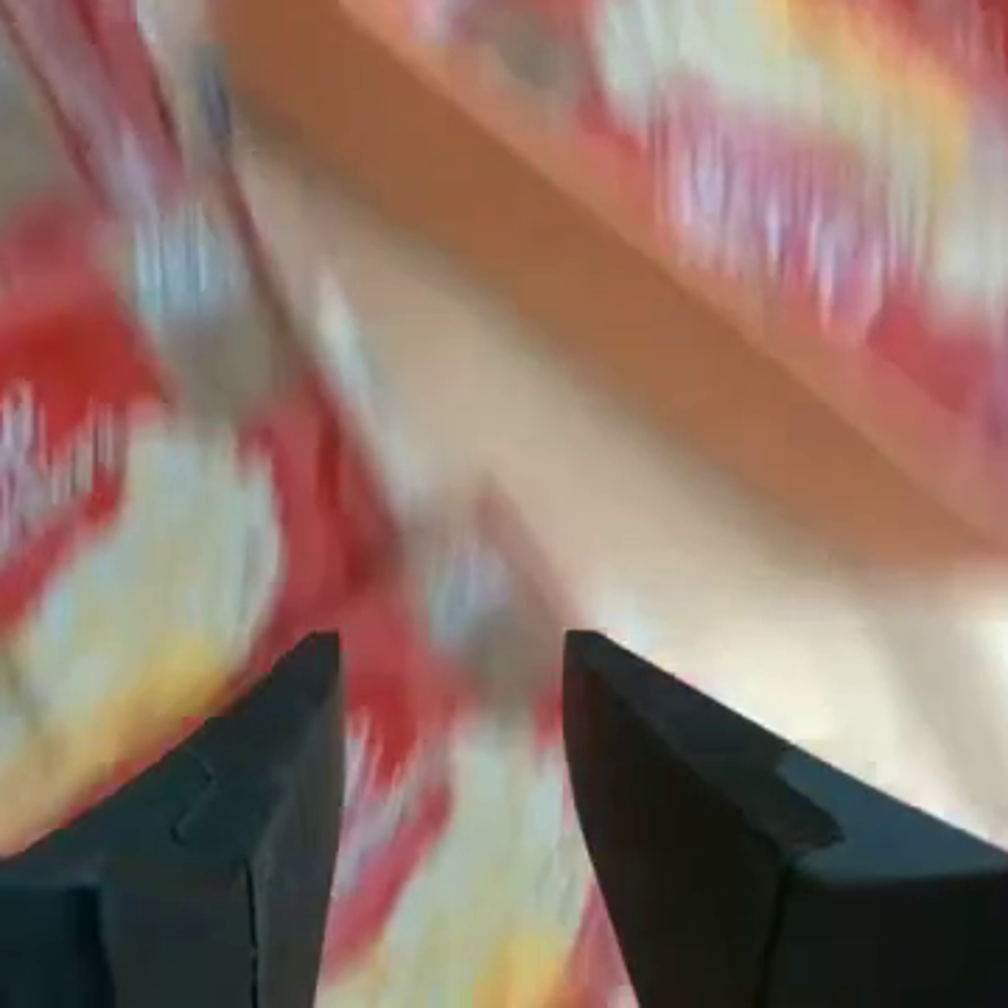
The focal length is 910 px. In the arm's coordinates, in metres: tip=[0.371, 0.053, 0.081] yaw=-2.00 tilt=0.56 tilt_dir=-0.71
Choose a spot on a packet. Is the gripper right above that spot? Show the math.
Packet: pixel (32, 505)
Where the gripper would land: (364, 668)
Offset right in the image ≈ -0.065 m
Offset up in the image ≈ 0.030 m
Image right, in the arm's axes = (cos(yaw), sin(yaw)) = (cos(-2.00), sin(-2.00)) = (-0.416, -0.909)
Image up, in the arm's axes = (-sin(yaw), cos(yaw)) = (0.909, -0.416)
Move = offset right × image right + offset up × image up = -0.065 × (-0.416, -0.909) + 0.030 × (0.909, -0.416) = (0.054, 0.047) m
Goal = tip + move = (0.371, 0.053) + (0.054, 0.047) = (0.425, 0.100) m
Length of the move = √(0.054² + 0.047²) = 0.072 m
Lined up (within 0.02 m)? 0.072 ≥ 0.02, so no
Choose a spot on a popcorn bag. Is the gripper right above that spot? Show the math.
Popcorn bag: pixel (469, 919)
Where the gripper would land: (364, 668)
Offset right in the image ≈ 0.022 m
Offset up in the image ≈ -0.050 m
Image right, in the arm's axes = (cos(yaw), sin(yaw)) = (cos(-2.00), sin(-2.00)) = (-0.416, -0.909)
Image up, in the arm's axes = (-sin(yaw), cos(yaw)) = (0.909, -0.416)
Move = offset right × image right + offset up × image up = 0.022 × (-0.416, -0.909) + (-0.050) × (0.909, -0.416) = (-0.055, 0.001) m
Goal = tip + move = (0.371, 0.053) + (-0.055, 0.001) = (0.316, 0.054) m
Length of the move = √((-0.055)² + 0.001²) = 0.055 m
Lined up (within 0.02 m)? 0.055 ≥ 0.02, so no
